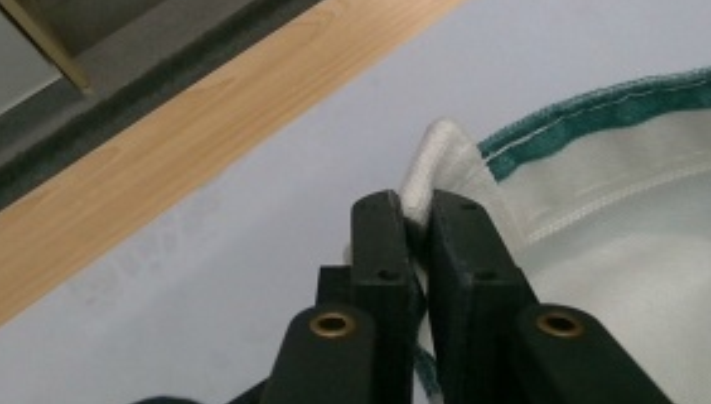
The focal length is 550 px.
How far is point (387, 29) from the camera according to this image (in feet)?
1.15

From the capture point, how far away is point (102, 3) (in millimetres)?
1434

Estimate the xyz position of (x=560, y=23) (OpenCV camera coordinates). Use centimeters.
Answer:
(11.4, -9.8, 30.1)

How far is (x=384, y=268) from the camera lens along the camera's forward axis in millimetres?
83

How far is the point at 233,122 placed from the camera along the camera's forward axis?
33.6 cm

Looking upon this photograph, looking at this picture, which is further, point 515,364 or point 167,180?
point 167,180

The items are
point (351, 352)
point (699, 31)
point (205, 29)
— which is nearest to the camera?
point (351, 352)

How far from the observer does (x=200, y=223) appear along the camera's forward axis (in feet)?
0.91

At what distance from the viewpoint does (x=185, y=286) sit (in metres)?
0.26

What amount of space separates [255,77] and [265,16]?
107.9 centimetres

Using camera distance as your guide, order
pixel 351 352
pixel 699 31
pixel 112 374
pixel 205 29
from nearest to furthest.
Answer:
pixel 351 352
pixel 112 374
pixel 699 31
pixel 205 29

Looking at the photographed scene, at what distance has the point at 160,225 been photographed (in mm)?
284

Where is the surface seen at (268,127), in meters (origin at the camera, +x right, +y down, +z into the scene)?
(-0.052, -0.045, 0.328)

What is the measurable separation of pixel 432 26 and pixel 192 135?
0.520 ft

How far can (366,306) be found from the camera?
0.261 feet

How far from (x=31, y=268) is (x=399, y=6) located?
274 millimetres

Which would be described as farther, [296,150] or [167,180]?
[167,180]

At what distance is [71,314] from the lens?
26.6 centimetres

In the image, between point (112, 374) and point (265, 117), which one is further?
point (265, 117)

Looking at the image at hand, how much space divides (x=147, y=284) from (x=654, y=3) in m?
0.30

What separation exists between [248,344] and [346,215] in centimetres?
7.5

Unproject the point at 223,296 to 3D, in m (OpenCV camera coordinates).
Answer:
(-0.062, 0.044, 0.255)

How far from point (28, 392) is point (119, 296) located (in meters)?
0.06
